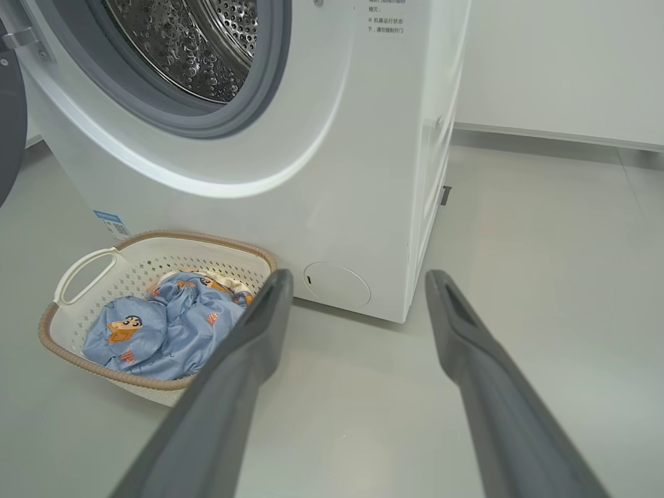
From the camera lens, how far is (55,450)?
46.5 cm

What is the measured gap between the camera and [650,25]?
0.700 metres

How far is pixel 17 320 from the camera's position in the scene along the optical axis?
2.144 feet

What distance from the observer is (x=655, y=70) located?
745mm

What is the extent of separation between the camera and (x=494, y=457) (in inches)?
2.34

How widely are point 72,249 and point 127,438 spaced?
527 mm

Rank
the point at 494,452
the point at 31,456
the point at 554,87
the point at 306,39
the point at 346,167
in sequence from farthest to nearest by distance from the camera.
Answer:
1. the point at 554,87
2. the point at 31,456
3. the point at 346,167
4. the point at 306,39
5. the point at 494,452

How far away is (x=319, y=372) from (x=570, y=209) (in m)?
0.694

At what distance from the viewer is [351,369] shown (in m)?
0.530

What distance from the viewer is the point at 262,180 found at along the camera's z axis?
0.464 metres

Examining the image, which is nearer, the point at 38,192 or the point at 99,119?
the point at 99,119

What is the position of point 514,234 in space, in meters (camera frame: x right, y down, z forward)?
(0.394, -0.032, 0.737)

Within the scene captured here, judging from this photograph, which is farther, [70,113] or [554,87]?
[554,87]

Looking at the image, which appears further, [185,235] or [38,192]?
[38,192]

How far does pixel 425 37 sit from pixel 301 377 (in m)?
0.458

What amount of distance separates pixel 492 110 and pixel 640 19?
0.334 metres

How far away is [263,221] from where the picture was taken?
1.620 feet

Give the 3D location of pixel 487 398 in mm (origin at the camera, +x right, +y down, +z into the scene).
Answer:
(32, 31, 68)

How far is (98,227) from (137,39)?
53.4 cm

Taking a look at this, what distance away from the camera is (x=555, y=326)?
21.95 inches

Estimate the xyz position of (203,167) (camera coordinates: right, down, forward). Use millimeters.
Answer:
(-181, -113, 492)

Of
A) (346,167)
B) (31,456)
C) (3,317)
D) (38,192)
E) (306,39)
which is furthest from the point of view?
(38,192)

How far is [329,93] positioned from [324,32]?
5.2 centimetres
